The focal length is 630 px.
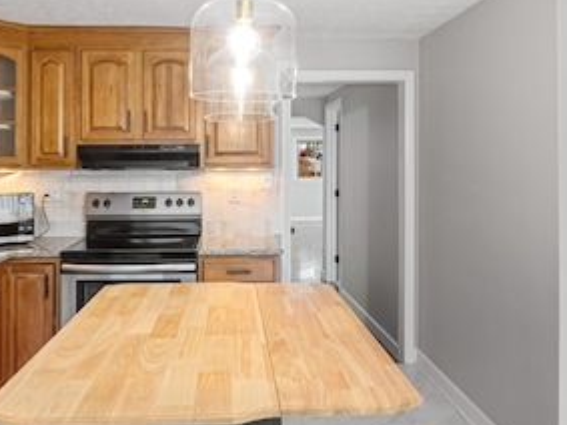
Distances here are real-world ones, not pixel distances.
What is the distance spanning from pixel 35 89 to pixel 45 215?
0.87 m

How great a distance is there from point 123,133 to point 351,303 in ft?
10.2

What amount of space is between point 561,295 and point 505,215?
56 cm

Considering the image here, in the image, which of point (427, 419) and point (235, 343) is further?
point (427, 419)

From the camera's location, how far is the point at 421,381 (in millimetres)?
4363

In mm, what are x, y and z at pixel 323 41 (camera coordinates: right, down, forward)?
(270, -1187, 4317)

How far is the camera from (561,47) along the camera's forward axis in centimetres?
266

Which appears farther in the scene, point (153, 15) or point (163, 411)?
point (153, 15)

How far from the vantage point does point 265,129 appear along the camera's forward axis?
413 centimetres

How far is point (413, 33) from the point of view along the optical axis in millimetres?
4183

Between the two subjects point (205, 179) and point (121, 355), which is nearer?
point (121, 355)

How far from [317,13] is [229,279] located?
1641 millimetres

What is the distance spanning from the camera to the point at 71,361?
66.3 inches

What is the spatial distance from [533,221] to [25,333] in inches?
108

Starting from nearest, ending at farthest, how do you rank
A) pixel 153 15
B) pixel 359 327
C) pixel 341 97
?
pixel 359 327
pixel 153 15
pixel 341 97

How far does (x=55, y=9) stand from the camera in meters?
3.40

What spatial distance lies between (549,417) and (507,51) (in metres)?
1.66

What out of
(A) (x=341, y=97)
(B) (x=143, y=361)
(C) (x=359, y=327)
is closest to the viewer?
(B) (x=143, y=361)

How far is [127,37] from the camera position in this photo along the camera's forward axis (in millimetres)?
3885

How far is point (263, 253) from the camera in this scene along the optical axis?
379 cm

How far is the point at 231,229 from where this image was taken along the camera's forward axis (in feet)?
14.4

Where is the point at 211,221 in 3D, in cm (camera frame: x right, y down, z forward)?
(-50, 6, 436)

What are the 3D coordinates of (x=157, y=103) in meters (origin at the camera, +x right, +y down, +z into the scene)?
(-0.81, -0.70, 3.96)
